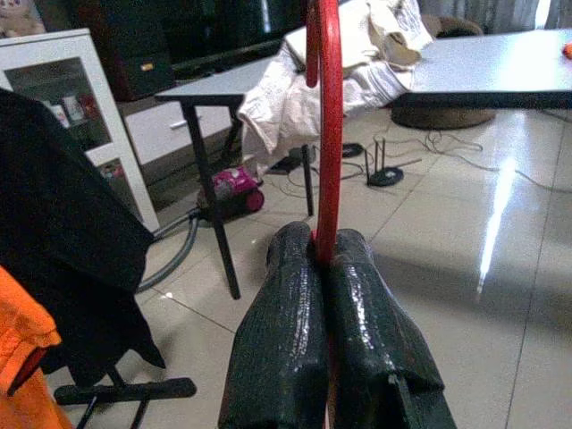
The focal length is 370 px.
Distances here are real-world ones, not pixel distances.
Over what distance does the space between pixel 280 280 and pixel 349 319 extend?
0.015 m

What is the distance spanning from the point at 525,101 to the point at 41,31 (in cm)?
148.0

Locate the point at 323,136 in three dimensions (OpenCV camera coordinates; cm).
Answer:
(0.7, -1.5, 7.0)

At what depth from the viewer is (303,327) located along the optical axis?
6.2 cm

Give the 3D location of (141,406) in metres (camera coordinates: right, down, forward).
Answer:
(-0.362, 0.475, 0.887)

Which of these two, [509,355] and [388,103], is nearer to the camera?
[388,103]

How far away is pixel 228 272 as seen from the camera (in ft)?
3.707

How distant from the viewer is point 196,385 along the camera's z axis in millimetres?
934

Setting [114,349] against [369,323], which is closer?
[369,323]

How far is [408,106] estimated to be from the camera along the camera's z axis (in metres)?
0.613

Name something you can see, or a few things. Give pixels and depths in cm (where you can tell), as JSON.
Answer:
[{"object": "thin red hanger", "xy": [330, 134]}, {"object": "pink vacuum cleaner", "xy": [234, 187]}, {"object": "black garment", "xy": [63, 223], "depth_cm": 59.2}]

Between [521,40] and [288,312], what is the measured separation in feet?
3.493

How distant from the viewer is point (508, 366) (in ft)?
2.895

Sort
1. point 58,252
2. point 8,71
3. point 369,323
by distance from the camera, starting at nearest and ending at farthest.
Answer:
point 369,323, point 58,252, point 8,71

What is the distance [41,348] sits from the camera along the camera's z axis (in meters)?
0.487

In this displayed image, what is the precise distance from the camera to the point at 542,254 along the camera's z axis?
117.9cm

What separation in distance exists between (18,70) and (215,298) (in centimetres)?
90.8

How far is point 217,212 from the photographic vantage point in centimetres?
103.3
